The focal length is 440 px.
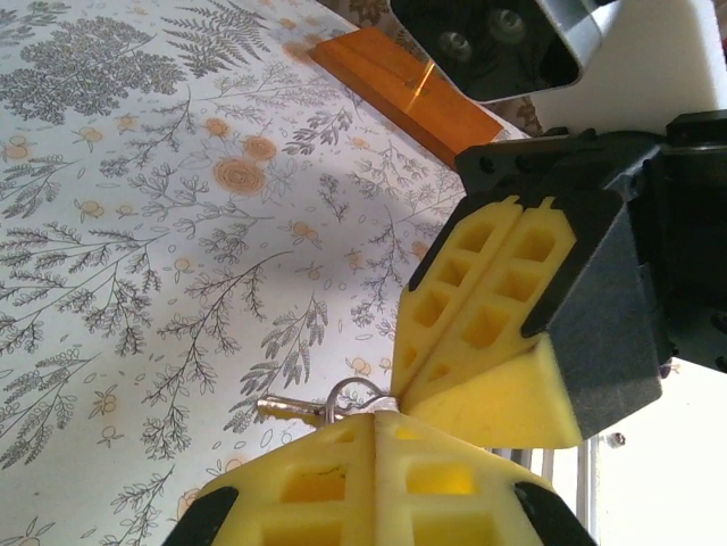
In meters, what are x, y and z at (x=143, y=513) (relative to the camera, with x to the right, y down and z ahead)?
(-0.106, 0.113, 0.207)

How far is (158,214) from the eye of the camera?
301 mm

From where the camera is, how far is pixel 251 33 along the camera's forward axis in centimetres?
47.1

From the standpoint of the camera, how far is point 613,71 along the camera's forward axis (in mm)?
114

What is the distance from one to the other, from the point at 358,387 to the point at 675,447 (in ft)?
0.96

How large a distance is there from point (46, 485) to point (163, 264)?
0.434 ft

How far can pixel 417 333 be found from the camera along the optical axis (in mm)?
117

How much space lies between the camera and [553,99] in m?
0.14

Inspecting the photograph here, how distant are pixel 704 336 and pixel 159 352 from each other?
24.9 cm

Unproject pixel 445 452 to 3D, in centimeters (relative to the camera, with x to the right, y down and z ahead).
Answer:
(1.3, 3.0, 7.3)

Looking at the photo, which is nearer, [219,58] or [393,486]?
[393,486]

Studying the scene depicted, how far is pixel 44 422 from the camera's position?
211 mm

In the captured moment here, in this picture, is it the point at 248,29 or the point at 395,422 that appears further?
the point at 248,29

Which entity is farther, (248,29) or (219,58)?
(248,29)

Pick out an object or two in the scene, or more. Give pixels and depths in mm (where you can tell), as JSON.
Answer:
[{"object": "key blade", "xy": [284, 406], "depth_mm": 254}, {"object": "ring", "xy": [352, 391]}]

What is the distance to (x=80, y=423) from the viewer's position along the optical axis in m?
0.22

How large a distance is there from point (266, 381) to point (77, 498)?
0.342 feet

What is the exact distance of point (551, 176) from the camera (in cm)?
11.7
